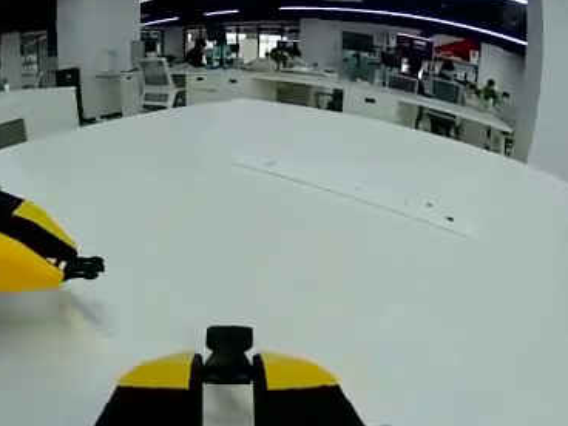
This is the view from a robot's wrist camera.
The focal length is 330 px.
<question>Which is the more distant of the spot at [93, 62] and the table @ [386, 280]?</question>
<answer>the spot at [93, 62]</answer>
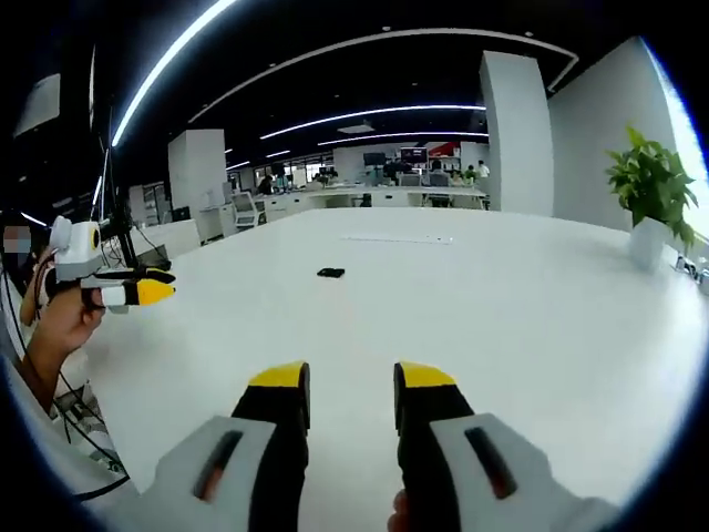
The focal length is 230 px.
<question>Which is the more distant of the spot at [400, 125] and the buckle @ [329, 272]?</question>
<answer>the spot at [400, 125]</answer>
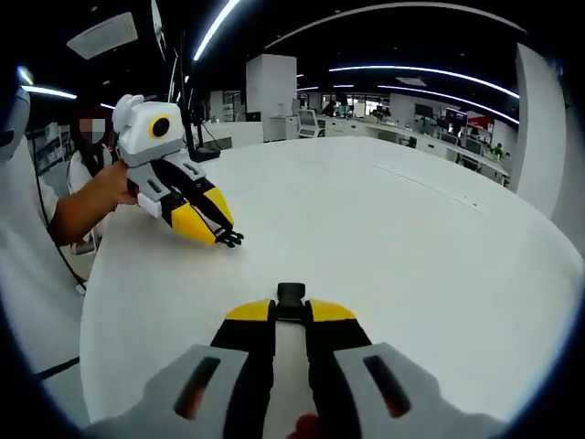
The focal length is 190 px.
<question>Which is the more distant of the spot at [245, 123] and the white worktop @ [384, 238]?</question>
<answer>the spot at [245, 123]</answer>
